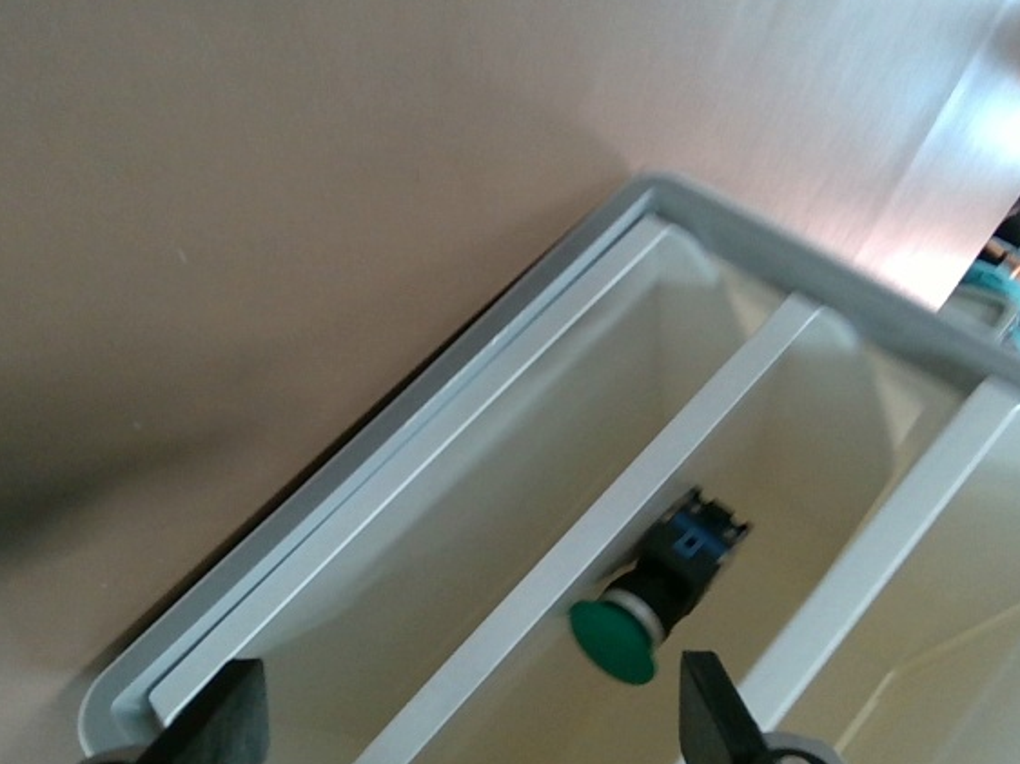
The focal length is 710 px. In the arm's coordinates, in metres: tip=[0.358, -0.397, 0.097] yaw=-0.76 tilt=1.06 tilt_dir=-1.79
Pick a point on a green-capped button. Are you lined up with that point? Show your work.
Green-capped button: pixel (639, 612)
Going straight down, the gripper lands at: (243, 408)
Gap right in the image ≈ 0.067 m
Gap up in the image ≈ -0.080 m
Image right, in the arm's axes = (cos(yaw), sin(yaw)) = (cos(-0.76), sin(-0.76)) = (0.725, -0.689)
Image up, in the arm's axes = (-sin(yaw), cos(yaw)) = (0.689, 0.725)
Move = gap right × image right + gap up × image up = 0.067 × (0.725, -0.689) + (-0.080) × (0.689, 0.725) = (-0.007, -0.104) m
New position = tip + move = (0.358, -0.397) + (-0.007, -0.104) = (0.351, -0.501) m
Length of the move = √((-0.007)² + (-0.104)²) = 0.104 m
Lined up (within 0.02 m)? 0.104 ≥ 0.02, so no
